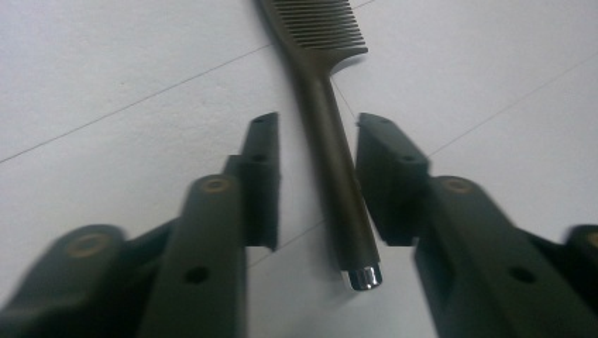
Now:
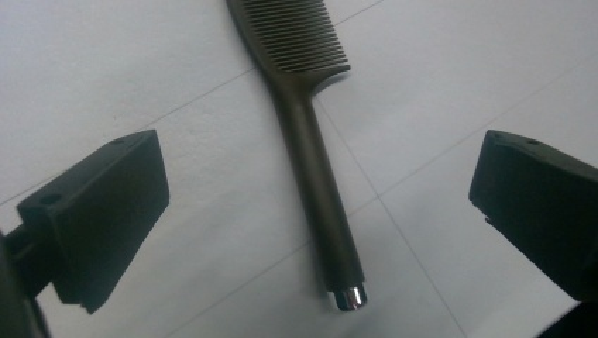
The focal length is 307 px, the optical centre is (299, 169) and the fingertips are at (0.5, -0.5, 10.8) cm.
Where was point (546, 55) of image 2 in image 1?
[547, 55]
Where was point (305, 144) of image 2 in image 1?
[323, 121]
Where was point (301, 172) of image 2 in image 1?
[318, 149]
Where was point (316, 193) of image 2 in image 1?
[333, 170]
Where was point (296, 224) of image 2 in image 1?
[309, 203]
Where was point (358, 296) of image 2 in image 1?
[374, 276]
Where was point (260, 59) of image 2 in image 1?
[279, 34]
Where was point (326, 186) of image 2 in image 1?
[343, 164]
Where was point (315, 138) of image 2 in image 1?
[332, 116]
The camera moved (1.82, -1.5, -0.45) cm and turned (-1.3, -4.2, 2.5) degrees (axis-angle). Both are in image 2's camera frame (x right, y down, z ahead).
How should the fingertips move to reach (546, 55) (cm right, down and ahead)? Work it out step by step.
In image 1: (547, 55)
Lens distortion: small
Without the rotation = (547, 55) rotated by (1.3, 4.2, -2.5) degrees = (583, 27)
Shift in x = 583 - 546 = 37 px
Pixels from centre = 583 - 299 = 284 px
Depth = (focal length · move right - pixels from centre · move ahead) / shift = (307 · 1.82 - 284 · (-0.45)) / 37 = (558.74 - (-127.8)) / 37 = 686.54 / 37 = 18.6 cm
Right of the camera ≈ 15.2 cm
Down from the camera ≈ -7.0 cm
From the fingertips = (right, down, depth) - fingertips = (15.2, -7.0, 18.6) - (0.5, -0.5, 10.8) = (14.7, -6.5, 7.8) cm
Between the fingers? no
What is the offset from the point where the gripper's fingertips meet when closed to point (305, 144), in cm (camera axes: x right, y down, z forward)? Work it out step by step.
In image 1: (323, 121)
Lens distortion: small
Without the rotation = (323, 121) rotated by (1.3, 4.2, -2.5) degrees = (344, 112)
Shift in x = 344 - 305 = 39 px
Pixels from centre = 344 - 299 = 45 px
Depth = (focal length · move right - pixels from centre · move ahead) / shift = (307 · 1.82 - 45 · (-0.45)) / 39 = (558.74 - (-20.25)) / 39 = 578.99 / 39 = 14.8 cm
Right of the camera = (x - centre x) · depth / focal length = (305 - 299) · 14.8 / 307 = 0.3 cm
Down from the camera = (y - centre y) · depth / focal length = (144 - 169) · 14.8 / 307 = -1.2 cm
From the fingertips = (right, down, depth) - fingertips = (0.3, -1.2, 14.8) - (0.5, -0.5, 10.8) = (-0.2, -0.7, 4.0) cm
Between the fingers? no
